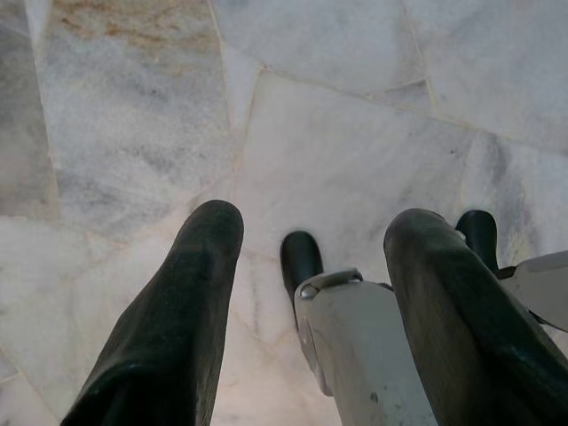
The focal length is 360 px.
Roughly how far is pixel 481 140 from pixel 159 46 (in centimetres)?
57.9

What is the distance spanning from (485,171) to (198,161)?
1.646 ft

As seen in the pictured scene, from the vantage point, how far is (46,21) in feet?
1.995

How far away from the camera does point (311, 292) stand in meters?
0.351

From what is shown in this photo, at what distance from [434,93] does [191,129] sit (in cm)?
42.3

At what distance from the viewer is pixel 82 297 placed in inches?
24.85

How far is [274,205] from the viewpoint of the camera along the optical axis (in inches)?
24.63

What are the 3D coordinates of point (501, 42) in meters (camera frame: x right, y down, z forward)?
(0.367, -0.291, 0.618)

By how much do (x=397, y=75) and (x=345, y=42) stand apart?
10.5 cm

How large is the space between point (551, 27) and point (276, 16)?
1.543 ft

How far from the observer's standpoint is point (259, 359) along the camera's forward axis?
2.090 feet

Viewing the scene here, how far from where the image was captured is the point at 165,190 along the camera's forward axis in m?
0.624

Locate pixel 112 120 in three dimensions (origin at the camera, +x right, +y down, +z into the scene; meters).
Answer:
(-0.302, -0.157, 0.618)

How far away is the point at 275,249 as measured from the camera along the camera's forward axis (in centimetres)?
62.8

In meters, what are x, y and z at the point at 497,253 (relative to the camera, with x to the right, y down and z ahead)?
(0.374, 0.075, 0.641)

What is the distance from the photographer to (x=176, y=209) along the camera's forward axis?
626 mm

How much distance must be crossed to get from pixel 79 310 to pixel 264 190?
0.390 m

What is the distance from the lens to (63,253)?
62.7cm
